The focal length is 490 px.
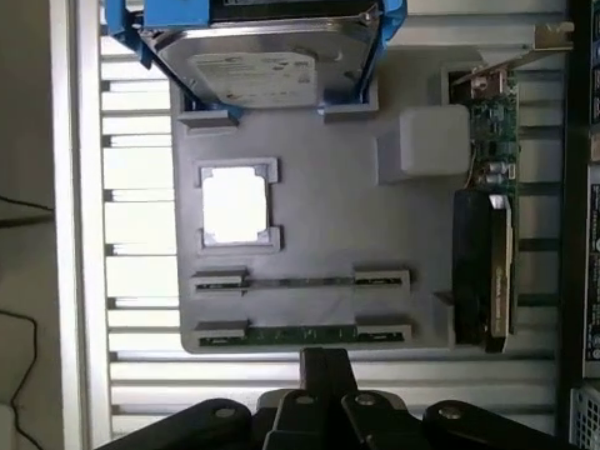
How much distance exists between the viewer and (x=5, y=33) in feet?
3.919

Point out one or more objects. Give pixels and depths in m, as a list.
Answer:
- grey holder (301,223): 0.345 m
- upright expansion card (486,246): 0.276 m
- ram (301,335): 0.338 m
- square silver processor chip (236,210): 0.333 m
- blue bracket (179,3): 0.187 m

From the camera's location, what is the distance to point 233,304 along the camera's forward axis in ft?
1.147

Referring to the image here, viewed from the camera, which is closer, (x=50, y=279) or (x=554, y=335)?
(x=554, y=335)

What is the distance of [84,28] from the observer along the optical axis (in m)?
0.350

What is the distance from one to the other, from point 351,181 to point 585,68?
0.559 ft

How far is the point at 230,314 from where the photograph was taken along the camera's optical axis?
351mm

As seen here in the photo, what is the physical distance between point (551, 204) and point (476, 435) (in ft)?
0.972

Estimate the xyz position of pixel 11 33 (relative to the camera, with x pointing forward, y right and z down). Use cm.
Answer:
(119.4, -72.3, -48.2)

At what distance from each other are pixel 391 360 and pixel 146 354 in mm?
180

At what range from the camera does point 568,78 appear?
0.325m

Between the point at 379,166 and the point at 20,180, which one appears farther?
the point at 20,180

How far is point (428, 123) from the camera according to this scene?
20.4cm

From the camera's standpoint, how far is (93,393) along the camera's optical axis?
36.5 centimetres

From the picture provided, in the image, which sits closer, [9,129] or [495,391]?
[495,391]

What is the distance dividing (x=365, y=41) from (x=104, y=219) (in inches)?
9.35

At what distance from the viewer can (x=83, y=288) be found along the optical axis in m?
0.366

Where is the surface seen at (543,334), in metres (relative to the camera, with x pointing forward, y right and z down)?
(0.354, 0.173, 0.078)
